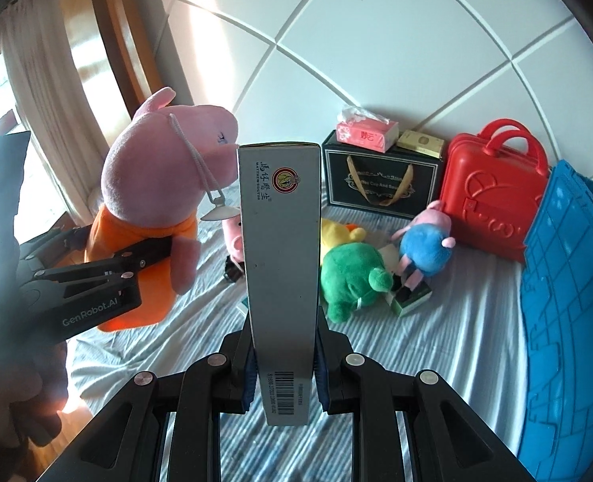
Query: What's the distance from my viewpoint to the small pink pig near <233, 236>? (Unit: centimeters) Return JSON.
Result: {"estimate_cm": 48}
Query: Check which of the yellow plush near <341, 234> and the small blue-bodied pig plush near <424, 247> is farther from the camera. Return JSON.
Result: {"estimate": "yellow plush"}
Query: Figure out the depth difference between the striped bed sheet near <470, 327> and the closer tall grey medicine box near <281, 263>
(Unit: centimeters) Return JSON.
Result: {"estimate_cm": 28}
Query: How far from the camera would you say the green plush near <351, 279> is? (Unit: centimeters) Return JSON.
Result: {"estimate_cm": 39}
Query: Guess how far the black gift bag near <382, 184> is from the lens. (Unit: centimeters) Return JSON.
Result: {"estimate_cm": 54}
